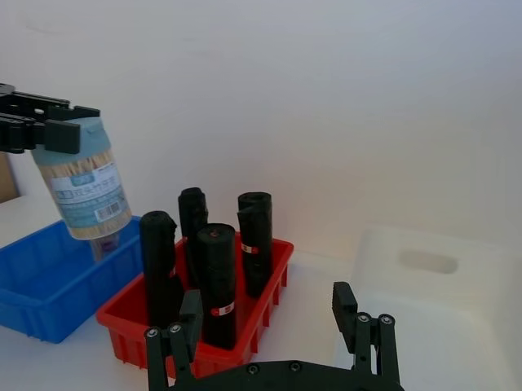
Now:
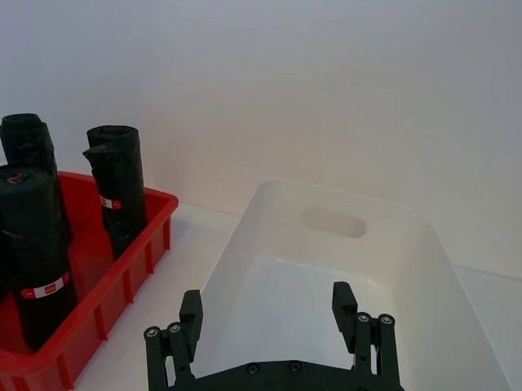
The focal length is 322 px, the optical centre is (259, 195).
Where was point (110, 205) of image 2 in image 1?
[250, 251]
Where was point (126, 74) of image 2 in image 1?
[246, 151]
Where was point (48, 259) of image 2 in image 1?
[229, 287]
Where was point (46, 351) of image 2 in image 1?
[237, 349]
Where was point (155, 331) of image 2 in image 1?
on the gripper
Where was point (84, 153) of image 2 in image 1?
[238, 213]
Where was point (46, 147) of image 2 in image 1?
[205, 210]
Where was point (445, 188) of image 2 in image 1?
out of view
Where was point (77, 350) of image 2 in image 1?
[245, 355]
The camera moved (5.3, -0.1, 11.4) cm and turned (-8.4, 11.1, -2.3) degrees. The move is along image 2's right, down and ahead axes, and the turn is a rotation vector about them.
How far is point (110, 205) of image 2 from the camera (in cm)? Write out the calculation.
Same point in image 1: (250, 251)
Lens distortion: small
Corrected for the turn = (250, 251) rotated by (8.4, -11.1, 2.3) degrees = (186, 202)
Disparity in x = 186 - 110 = 76 px
Pixels from centre = 186 - 259 = -73 px
Depth = (focal length * move right - pixels from centre * move ahead) / disparity = (322 * 5.3 - (-73) * 11.4) / 76 = (1706.6 - (-832.2)) / 76 = 2538.8 / 76 = 33.4 cm
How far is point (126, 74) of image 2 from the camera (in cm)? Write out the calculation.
Same point in image 1: (246, 151)
Lens distortion: small
Corrected for the turn = (246, 151) rotated by (8.4, -11.1, 2.3) degrees = (184, 98)
Disparity in x = 184 - 126 = 58 px
Pixels from centre = 184 - 259 = -75 px
Depth = (focal length * move right - pixels from centre * move ahead) / disparity = (322 * 5.3 - (-75) * 11.4) / 58 = (1706.6 - (-855)) / 58 = 2561.6 / 58 = 44.2 cm
